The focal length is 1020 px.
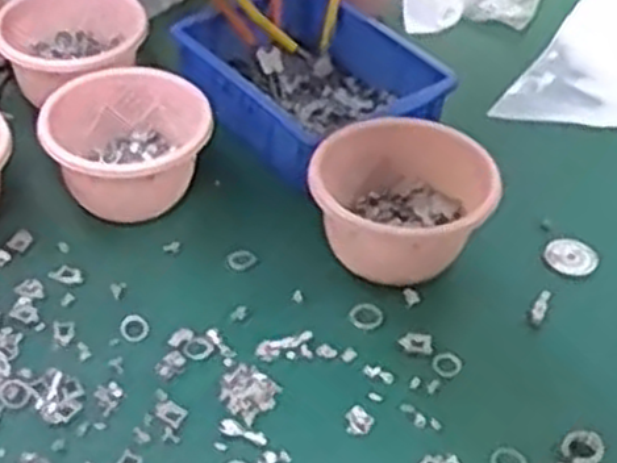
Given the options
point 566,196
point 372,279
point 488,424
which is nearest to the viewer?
point 488,424

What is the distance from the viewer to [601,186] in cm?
98.0

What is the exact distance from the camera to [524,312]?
85.7cm

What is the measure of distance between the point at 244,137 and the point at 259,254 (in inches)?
5.93

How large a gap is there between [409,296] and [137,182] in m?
0.244

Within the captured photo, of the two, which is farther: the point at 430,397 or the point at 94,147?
the point at 94,147

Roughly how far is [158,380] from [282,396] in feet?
0.313

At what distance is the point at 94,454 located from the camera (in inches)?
28.37

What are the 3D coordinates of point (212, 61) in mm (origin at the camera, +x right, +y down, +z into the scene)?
(-96, -167, 1019)

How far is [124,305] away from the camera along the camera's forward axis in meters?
0.828

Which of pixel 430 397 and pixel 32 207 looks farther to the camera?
pixel 32 207

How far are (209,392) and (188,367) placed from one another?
0.096ft

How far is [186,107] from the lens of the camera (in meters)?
0.958

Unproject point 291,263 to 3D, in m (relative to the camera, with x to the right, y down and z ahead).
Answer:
(-0.015, 0.028, 0.882)

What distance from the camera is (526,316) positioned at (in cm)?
85.2

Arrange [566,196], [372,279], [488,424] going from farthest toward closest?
[566,196] > [372,279] > [488,424]

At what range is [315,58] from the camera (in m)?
1.057

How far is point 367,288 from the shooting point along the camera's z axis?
0.863 m

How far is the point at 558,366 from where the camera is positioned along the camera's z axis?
32.15 inches

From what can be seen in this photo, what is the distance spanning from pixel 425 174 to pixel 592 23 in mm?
542

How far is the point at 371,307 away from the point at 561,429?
6.93 inches

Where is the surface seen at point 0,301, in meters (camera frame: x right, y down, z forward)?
(-0.252, 0.057, 0.814)
